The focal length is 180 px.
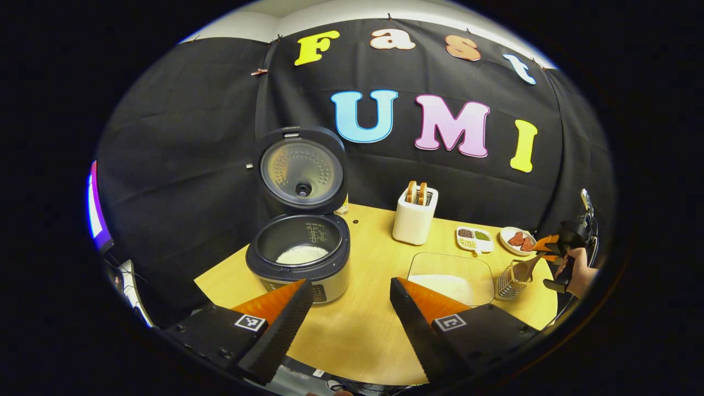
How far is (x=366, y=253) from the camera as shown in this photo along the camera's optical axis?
529 mm

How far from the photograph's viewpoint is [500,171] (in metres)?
0.59

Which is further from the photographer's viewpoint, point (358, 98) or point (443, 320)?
point (358, 98)

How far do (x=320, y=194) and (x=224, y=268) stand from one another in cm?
42.6

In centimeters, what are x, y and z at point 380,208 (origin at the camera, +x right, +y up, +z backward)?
(14.3, -3.9, -87.8)

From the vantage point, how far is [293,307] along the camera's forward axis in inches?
3.60

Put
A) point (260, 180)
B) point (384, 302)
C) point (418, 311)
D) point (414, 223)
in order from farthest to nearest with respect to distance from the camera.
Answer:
1. point (414, 223)
2. point (260, 180)
3. point (384, 302)
4. point (418, 311)

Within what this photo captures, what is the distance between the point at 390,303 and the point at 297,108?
1066 millimetres

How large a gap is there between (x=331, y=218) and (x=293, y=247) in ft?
0.51

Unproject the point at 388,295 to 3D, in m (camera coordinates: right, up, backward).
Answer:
(0.090, -0.266, -0.374)

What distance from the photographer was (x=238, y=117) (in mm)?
739

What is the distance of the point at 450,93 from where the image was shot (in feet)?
1.79

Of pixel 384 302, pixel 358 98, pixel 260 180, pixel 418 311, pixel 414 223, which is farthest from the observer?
pixel 358 98

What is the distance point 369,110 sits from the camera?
2.358 ft

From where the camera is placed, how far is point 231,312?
6.4cm

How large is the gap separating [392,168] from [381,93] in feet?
1.35

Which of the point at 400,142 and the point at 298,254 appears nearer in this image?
the point at 298,254

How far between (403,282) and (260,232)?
0.36 metres

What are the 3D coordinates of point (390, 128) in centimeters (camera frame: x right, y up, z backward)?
(17.3, 37.1, -71.9)

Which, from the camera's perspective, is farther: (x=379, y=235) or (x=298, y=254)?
(x=379, y=235)

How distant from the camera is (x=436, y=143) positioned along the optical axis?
0.67 m

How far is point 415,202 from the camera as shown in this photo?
0.58 m

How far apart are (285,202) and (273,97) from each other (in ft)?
2.87
